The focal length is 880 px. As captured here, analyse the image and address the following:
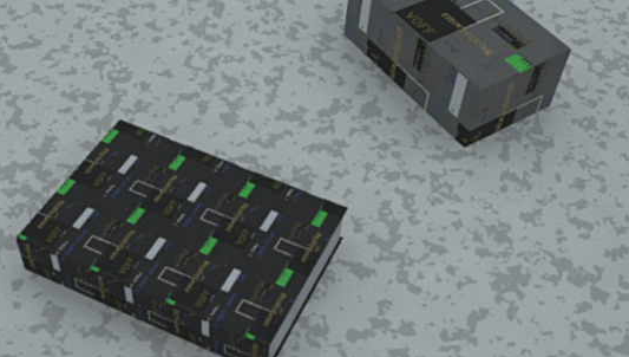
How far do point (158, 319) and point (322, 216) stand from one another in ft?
0.402

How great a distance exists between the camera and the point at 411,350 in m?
0.543

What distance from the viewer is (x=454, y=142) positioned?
26.36 inches

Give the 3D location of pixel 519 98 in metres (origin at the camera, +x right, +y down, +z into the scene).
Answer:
(0.153, -0.059, 0.665)

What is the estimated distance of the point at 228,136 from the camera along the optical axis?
65.6cm

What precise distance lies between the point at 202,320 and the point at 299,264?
7.1cm

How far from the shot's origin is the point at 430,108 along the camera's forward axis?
682mm

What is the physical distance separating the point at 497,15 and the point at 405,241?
0.657ft

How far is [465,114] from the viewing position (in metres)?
0.648

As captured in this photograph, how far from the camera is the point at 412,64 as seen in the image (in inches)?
26.75

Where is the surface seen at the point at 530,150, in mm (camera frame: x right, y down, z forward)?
(163, -21, 670)

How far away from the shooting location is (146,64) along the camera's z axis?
70.3 cm

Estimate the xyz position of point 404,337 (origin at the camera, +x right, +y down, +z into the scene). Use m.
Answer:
(0.056, 0.099, 0.549)

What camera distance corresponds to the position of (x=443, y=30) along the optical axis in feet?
2.180

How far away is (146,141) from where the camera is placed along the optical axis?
0.602 m
